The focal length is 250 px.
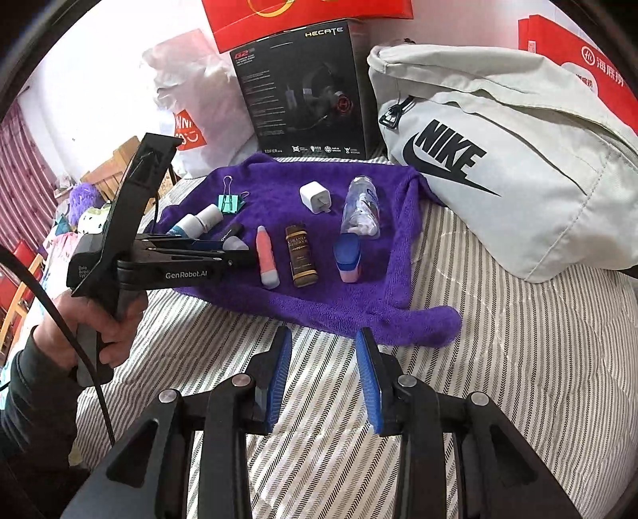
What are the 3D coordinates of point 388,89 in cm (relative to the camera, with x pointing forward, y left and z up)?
(25.0, -8.5, 24.0)

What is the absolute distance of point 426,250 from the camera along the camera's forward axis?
0.758 ft

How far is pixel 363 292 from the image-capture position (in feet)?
0.679

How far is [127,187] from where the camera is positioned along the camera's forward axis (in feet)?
0.359

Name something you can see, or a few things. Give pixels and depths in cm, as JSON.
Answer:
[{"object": "towel", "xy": [319, 288], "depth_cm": 22.0}]

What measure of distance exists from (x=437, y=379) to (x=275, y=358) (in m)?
0.128

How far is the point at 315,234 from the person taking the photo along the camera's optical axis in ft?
0.866

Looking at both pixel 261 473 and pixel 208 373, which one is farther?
pixel 208 373

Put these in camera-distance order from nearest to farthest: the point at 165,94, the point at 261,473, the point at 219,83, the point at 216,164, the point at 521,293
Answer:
1. the point at 261,473
2. the point at 521,293
3. the point at 165,94
4. the point at 219,83
5. the point at 216,164

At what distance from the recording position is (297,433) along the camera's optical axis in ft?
0.486

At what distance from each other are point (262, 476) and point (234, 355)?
0.353 feet

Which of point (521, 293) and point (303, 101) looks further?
point (303, 101)

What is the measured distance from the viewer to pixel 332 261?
0.775 feet

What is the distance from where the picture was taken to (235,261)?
0.710 feet

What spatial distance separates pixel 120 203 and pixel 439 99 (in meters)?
0.319

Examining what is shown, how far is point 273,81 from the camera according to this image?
29.5 cm

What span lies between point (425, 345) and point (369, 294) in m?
0.064

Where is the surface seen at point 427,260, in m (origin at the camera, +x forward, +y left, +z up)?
(0.223, -0.100, 0.011)
